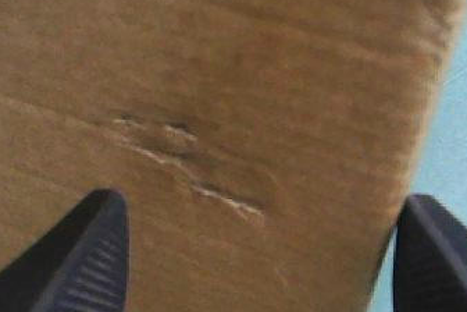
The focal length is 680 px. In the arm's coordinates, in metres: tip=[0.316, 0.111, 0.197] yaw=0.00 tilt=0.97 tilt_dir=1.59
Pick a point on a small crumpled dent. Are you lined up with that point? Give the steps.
Small crumpled dent: pixel (177, 153)
Where the gripper would land if lowered straight down: (260, 256)
Gap right in the picture: about -0.014 m
Gap up in the picture: about 0.013 m
Picture right, in the arm's axes = (cos(yaw), sin(yaw)) = (cos(0.00), sin(0.00)) = (1.000, 0.000)
Picture up, in the arm's axes = (-sin(yaw), cos(yaw)) = (0.000, 1.000)
Move = gap right * picture right + gap up * picture up = -0.014 * (1.000, 0.000) + 0.013 * (0.000, 1.000) = (-0.014, 0.013) m
Goal = tip + move = (0.316, 0.111) + (-0.014, 0.013) = (0.302, 0.124) m
Distance to move = sqrt((-0.014)^2 + 0.013^2) = 0.019 m
Lined up (within 0.02 m)? 0.019 < 0.02, so yes
